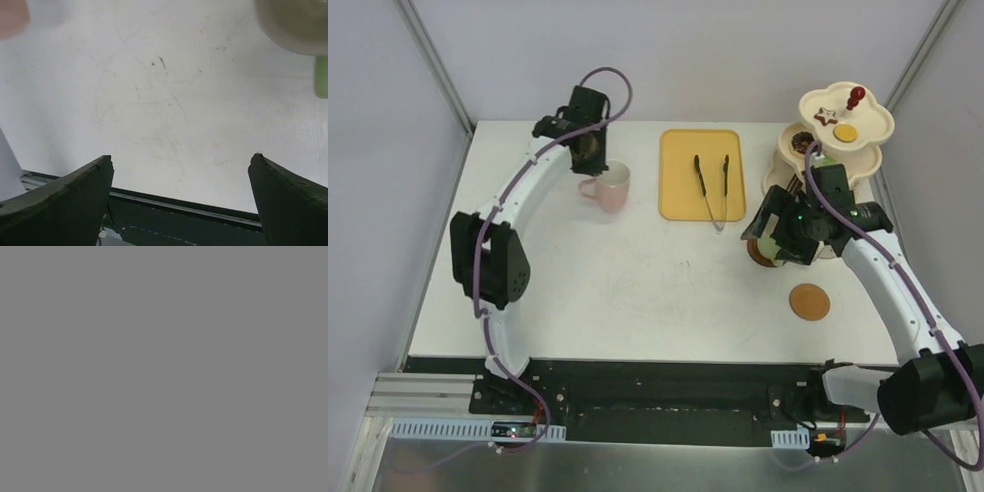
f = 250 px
Query: how much further is point (25,121) than the green-lined mug at (325,18) from the cam
[1] 12 in
[2] 17 in
Result: 2
Query: What is the true 3D distance from point (25,121) to the green-lined mug at (325,18)?
[1] 40 in
[2] 25 in
Result: 2
Query: Hey, which is nearer the camera, point (207,237) or point (309,17)?
[1] point (207,237)
[2] point (309,17)
Result: 2
Query: How far apart, point to point, are point (68,28) and point (118,69)?
[1] 4 in
[2] 2 in
[3] 1 in
[4] 8 in
Result: 1
Query: Kindly provide the distance between point (207,237) and point (309,17).
[1] 15 in
[2] 7 in
[3] 2 in
[4] 4 in
Result: 1
Query: How far back from the lens is point (172,204)?
[1] 18 in
[2] 25 in
Result: 1
Query: Report the depth value at point (233,3).
[1] 10 in
[2] 43 in
[3] 26 in
[4] 16 in
Result: 1
Query: Depth to point (68,28), please.
[1] 16 in
[2] 10 in
Result: 1
